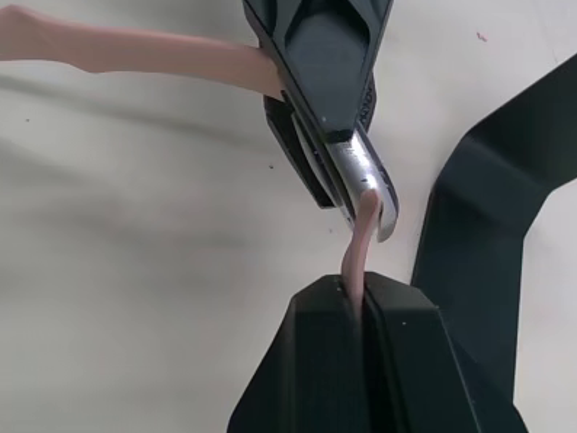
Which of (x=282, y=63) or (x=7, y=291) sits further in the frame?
(x=7, y=291)

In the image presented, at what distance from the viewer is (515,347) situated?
0.244m

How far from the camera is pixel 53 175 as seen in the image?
7.30 inches

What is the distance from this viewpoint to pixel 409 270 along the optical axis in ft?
0.782

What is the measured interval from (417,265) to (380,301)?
16.5cm

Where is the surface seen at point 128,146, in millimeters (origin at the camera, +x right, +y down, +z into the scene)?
(-57, -25, 202)

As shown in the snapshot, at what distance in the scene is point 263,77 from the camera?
0.381 feet

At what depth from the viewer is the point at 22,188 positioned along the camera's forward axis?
17.9 cm

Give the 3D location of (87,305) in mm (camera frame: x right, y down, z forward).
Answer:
(-61, 27, 173)

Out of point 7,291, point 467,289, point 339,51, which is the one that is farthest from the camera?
point 467,289

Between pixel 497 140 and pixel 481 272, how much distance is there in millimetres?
64

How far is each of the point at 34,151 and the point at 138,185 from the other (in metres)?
0.035

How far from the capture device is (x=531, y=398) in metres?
0.243

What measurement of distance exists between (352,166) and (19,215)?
11.8cm

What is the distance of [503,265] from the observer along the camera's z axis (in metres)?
0.261

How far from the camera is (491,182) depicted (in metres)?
0.273

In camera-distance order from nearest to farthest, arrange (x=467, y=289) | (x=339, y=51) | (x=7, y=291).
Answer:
(x=339, y=51), (x=7, y=291), (x=467, y=289)

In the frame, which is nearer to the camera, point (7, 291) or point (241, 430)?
point (241, 430)

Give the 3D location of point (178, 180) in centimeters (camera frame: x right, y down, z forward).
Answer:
(-4.0, -1.3, 20.5)

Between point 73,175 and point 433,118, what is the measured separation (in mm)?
181

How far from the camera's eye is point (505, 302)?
253 mm

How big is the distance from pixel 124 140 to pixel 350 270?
13.6 centimetres

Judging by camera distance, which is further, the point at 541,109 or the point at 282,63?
the point at 541,109
